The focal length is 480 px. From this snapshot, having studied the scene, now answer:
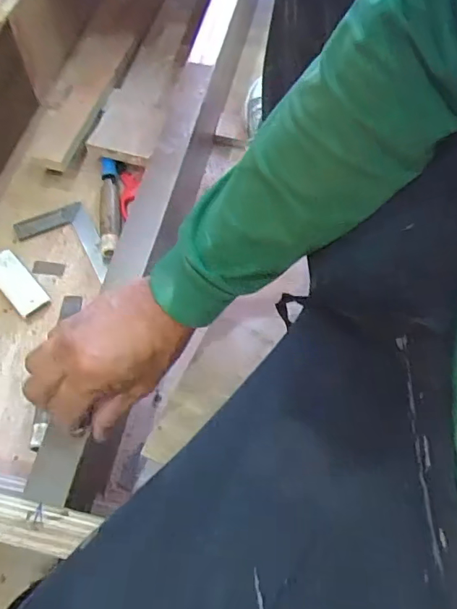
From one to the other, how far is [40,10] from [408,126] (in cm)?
63.3

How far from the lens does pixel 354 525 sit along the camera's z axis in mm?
259

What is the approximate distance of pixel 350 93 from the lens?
0.279 metres

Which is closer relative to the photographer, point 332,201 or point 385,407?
point 385,407

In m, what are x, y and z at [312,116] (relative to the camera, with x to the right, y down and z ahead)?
(0.051, -0.115, 0.294)

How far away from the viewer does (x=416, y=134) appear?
11.18 inches

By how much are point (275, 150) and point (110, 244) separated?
0.379 meters

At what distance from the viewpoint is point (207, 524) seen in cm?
26.5

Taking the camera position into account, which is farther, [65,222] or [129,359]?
[65,222]

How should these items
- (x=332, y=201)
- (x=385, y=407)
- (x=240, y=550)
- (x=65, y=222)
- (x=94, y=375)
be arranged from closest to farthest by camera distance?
(x=240, y=550), (x=385, y=407), (x=332, y=201), (x=94, y=375), (x=65, y=222)

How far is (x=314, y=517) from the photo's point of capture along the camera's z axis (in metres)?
0.262

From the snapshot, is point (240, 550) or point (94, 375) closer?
point (240, 550)

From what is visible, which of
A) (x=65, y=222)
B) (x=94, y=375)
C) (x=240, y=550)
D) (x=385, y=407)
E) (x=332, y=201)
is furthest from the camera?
(x=65, y=222)

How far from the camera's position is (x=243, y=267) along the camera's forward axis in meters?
0.350

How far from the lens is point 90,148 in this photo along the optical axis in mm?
694

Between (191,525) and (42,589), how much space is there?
8.8 cm

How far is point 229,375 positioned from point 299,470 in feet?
0.549

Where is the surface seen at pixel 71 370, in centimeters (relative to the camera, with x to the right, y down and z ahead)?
(-11.7, 4.9, 35.7)

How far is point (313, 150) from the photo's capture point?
301 mm

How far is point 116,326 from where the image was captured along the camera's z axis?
36.7 centimetres

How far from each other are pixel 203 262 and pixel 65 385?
138 millimetres

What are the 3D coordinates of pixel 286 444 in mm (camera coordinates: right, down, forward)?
(35, 83, 287)

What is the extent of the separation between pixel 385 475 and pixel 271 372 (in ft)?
0.298
